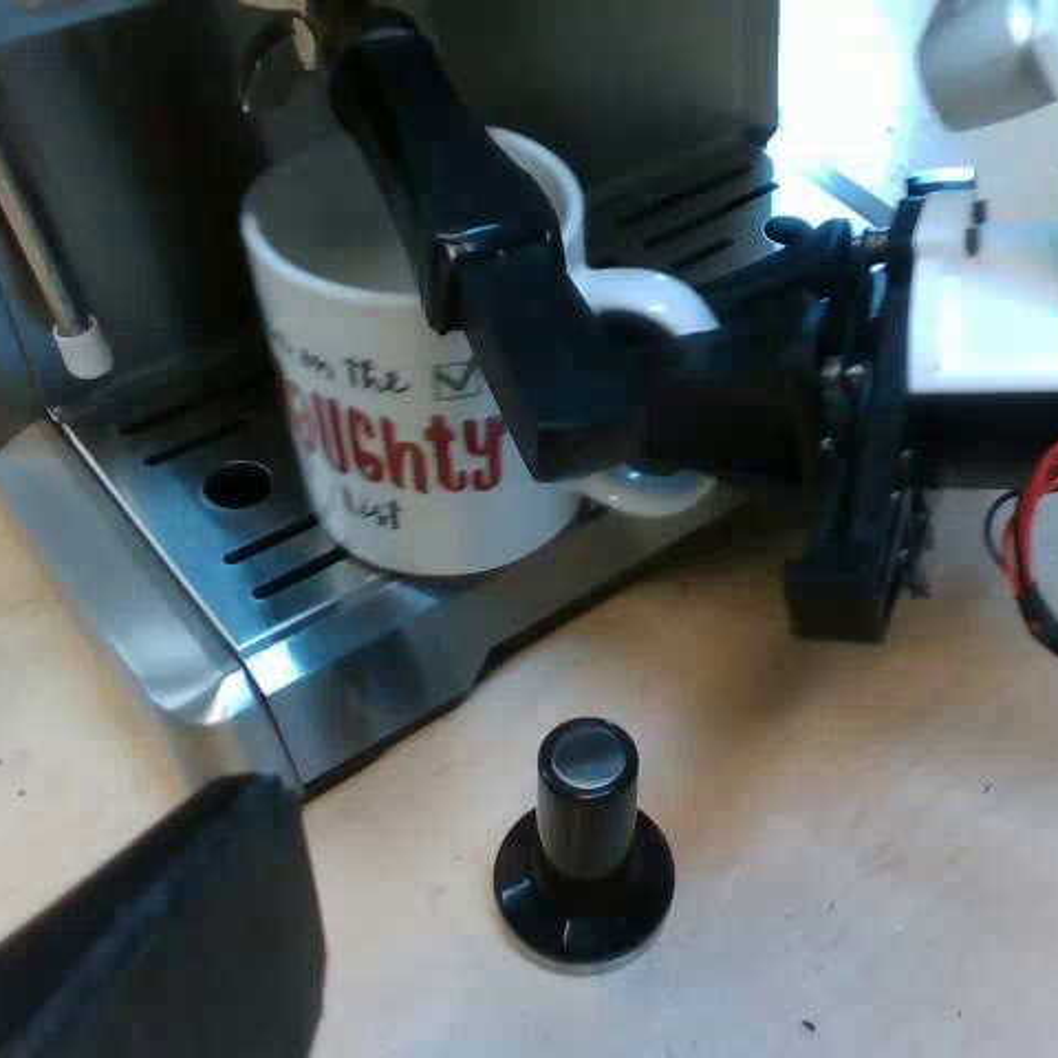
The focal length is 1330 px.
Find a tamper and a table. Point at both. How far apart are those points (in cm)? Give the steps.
Tamper: at (585, 849), depth ≈ 33.7 cm
Table: at (904, 816), depth ≈ 39.8 cm
Offset across the image ≈ 9.1 cm
Depth offset = 39.8 − 33.7 = 6.1 cm
Distance = √(offset across the image² + depth offset²) = √(9.1² + 6.1²) = 11.0 cm
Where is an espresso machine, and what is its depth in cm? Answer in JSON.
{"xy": [89, 265], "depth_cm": 37.4}
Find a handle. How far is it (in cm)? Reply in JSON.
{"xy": [662, 298], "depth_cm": 32.5}
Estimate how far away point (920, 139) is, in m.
0.645
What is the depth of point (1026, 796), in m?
0.406
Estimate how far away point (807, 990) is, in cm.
36.1
